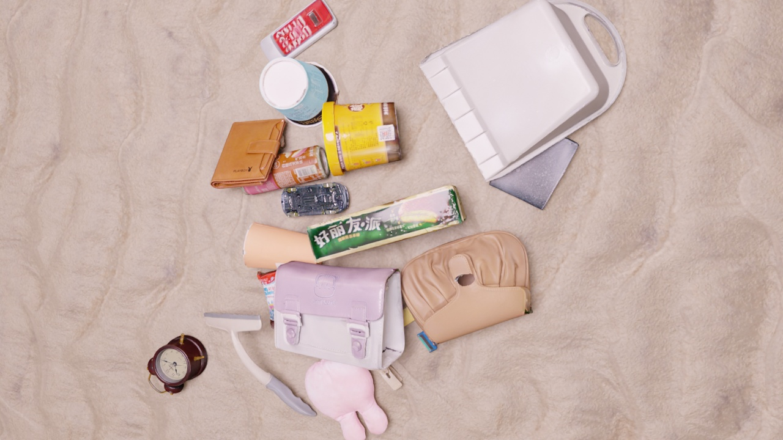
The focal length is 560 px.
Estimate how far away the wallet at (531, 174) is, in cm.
88.9
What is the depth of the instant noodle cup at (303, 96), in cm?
90.4
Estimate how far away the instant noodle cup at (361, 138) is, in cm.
89.7
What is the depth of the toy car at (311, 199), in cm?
95.6
